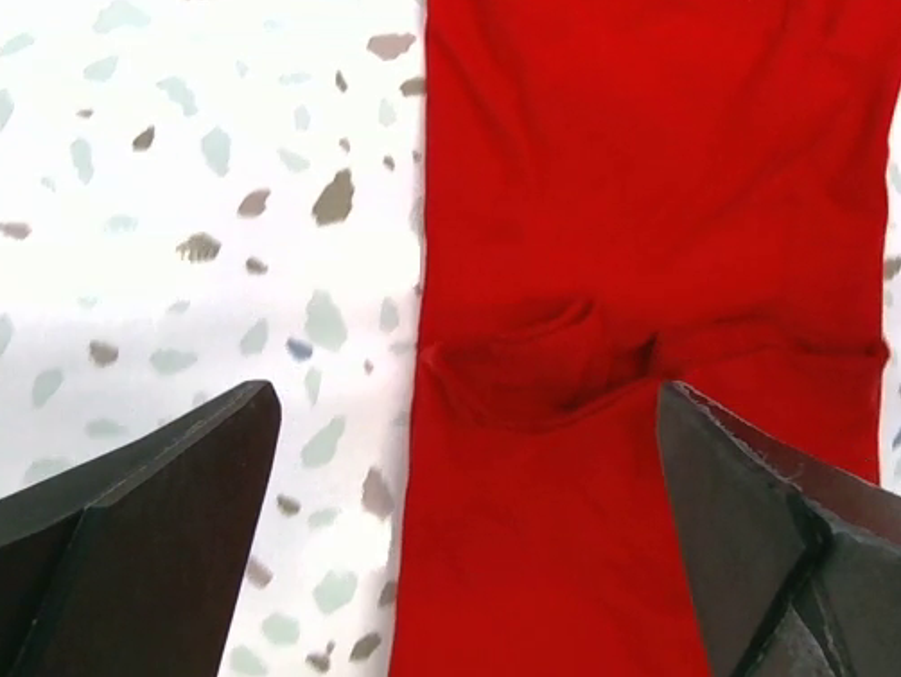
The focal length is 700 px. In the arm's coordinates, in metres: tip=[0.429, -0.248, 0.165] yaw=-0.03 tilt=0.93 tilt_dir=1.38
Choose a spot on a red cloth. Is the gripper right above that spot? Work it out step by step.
Red cloth: at (668, 33)
Spot straight below the gripper: (400, 363)
Error right in the image ~ 0.120 m
Error up in the image ~ 0.152 m
Image right, in the arm's axes = (cos(yaw), sin(yaw)) = (cos(-0.03), sin(-0.03)) = (1.000, -0.030)
Image up, in the arm's axes = (-sin(yaw), cos(yaw)) = (0.030, 1.000)
Move = error right * image right + error up * image up = 0.120 * (1.000, -0.030) + 0.152 * (0.030, 1.000) = (0.125, 0.148) m
Goal = tip + move = (0.429, -0.248) + (0.125, 0.148) = (0.554, -0.100) m
Length of the move = sqrt(0.125**2 + 0.148**2) = 0.194 m
Lined up (within 0.02 m)? 0.194 >= 0.02, so no
